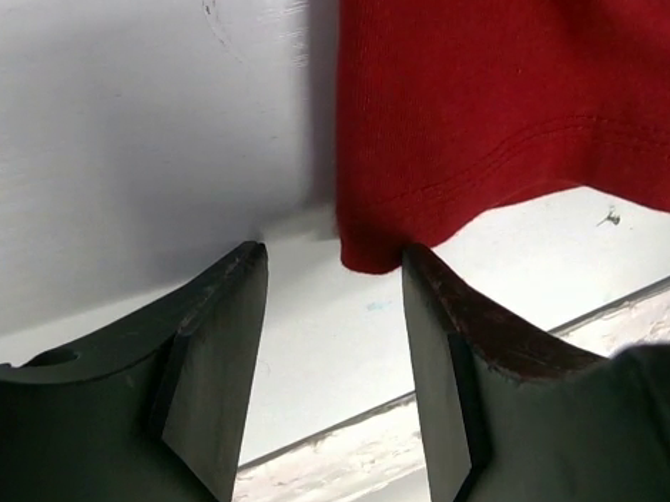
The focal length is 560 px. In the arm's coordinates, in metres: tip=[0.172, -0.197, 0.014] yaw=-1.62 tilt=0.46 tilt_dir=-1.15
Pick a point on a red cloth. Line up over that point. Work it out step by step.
Red cloth: pixel (573, 7)
Where the gripper would land: (322, 234)
Gap right in the picture ≈ 0.058 m
Gap up in the picture ≈ 0.058 m
Picture right, in the arm's axes = (cos(yaw), sin(yaw)) = (cos(-1.62), sin(-1.62)) = (-0.049, -0.999)
Picture up, in the arm's axes = (-sin(yaw), cos(yaw)) = (0.999, -0.049)
Move = gap right × picture right + gap up × picture up = 0.058 × (-0.049, -0.999) + 0.058 × (0.999, -0.049) = (0.055, -0.061) m
New position = tip + move = (0.172, -0.197) + (0.055, -0.061) = (0.227, -0.258) m
Distance to move = √(0.055² + (-0.061)²) = 0.082 m
Lined up already (within 0.02 m)? 0.082 ≥ 0.02, so no
